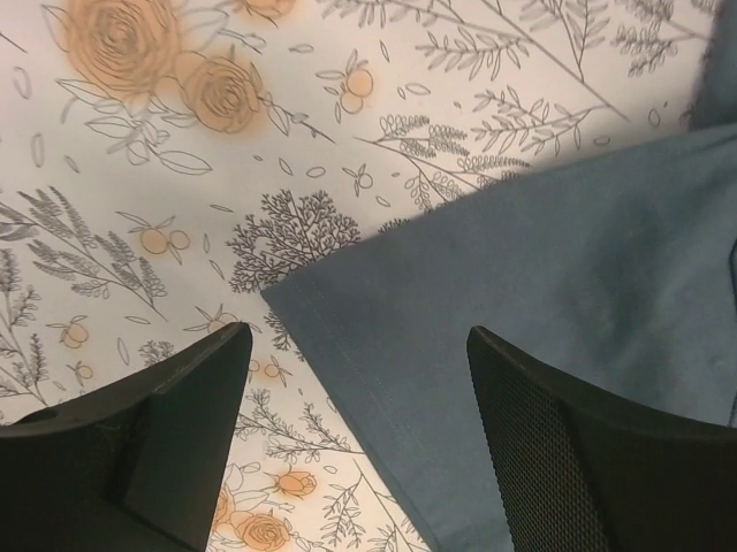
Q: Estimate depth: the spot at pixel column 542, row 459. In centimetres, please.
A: approx. 8.8 cm
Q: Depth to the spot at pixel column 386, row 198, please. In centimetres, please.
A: approx. 18.3 cm
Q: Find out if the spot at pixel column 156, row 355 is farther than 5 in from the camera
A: yes
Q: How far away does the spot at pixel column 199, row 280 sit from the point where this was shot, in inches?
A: approx. 7.7 in
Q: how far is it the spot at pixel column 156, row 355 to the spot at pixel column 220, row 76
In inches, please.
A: approx. 4.9 in
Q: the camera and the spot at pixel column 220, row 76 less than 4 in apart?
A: no
